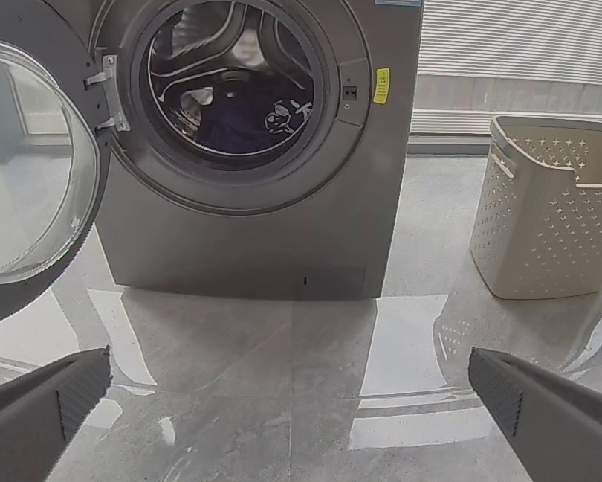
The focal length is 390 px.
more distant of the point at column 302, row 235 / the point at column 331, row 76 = point at column 302, row 235
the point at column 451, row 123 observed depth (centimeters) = 139.5
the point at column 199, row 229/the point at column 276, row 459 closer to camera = point at column 276, row 459
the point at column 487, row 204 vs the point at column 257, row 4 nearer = point at column 257, row 4
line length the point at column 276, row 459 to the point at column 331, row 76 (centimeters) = 60.4
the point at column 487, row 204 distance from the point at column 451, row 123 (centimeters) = 68.0
